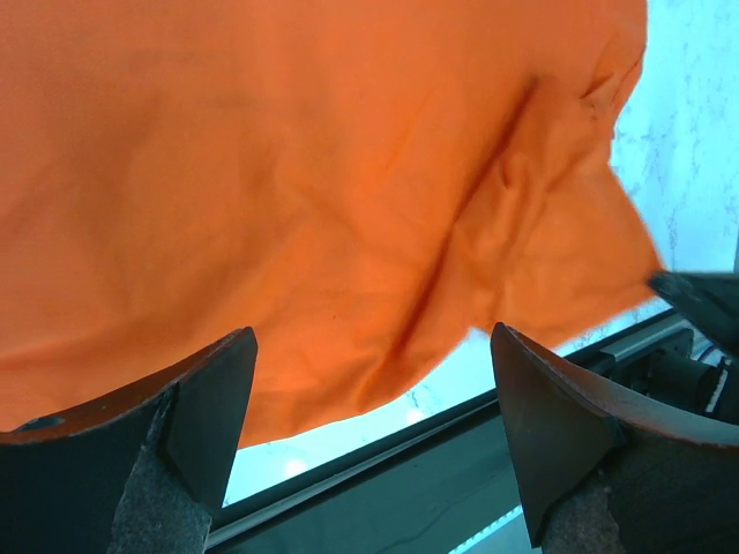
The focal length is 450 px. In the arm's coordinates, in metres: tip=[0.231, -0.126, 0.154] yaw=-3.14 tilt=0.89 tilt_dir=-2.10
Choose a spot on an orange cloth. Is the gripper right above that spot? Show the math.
Orange cloth: at (363, 181)
Spot straight below the gripper: (246, 280)
Gap right in the image ~ 0.080 m
Gap up in the image ~ 0.060 m
Image right, in the arm's axes = (cos(yaw), sin(yaw)) = (cos(-3.14), sin(-3.14)) = (-1.000, -0.002)
Image up, in the arm's axes = (-sin(yaw), cos(yaw)) = (0.002, -1.000)
Move = gap right * image right + gap up * image up = 0.080 * (-1.000, -0.002) + 0.060 * (0.002, -1.000) = (-0.080, -0.060) m
New position = tip + move = (0.231, -0.126) + (-0.080, -0.060) = (0.151, -0.186) m
Distance to move = sqrt((-0.080)**2 + (-0.060)**2) = 0.100 m
Lined up (within 0.02 m)? 0.100 >= 0.02, so no
